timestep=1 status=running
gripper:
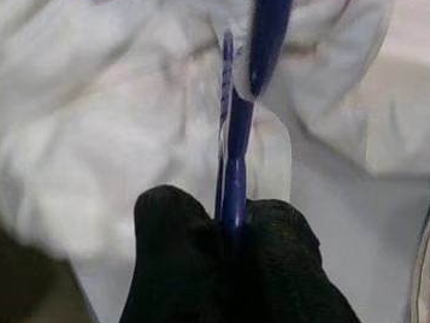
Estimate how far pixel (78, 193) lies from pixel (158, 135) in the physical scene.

About 0.052 m, straight-line.

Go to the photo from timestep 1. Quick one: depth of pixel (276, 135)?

0.279 m.

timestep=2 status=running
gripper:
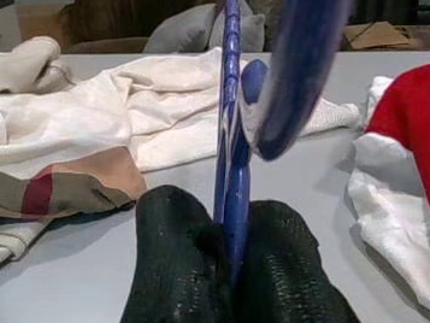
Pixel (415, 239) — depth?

The depth is 0.292 m.

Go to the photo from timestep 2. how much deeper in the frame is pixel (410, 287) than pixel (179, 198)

0.191 m.

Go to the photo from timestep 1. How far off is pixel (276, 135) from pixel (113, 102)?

It's about 0.092 m.

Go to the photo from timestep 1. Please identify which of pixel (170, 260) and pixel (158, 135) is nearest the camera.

Pixel (170, 260) is the nearer one.

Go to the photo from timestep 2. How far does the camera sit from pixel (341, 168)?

Maybe 0.406 m.

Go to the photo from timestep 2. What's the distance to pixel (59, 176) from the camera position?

0.333 m from the camera.

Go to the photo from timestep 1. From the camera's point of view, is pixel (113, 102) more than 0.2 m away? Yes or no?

Yes.

